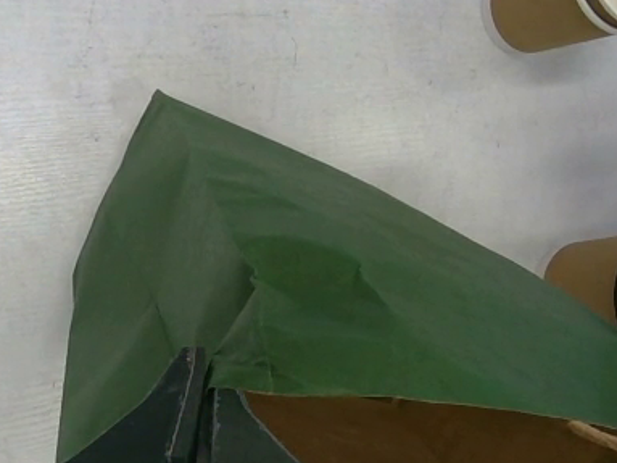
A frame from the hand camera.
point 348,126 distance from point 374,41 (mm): 61
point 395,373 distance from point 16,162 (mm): 293
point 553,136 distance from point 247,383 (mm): 449
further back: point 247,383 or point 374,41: point 374,41
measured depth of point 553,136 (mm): 515
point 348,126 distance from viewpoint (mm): 442
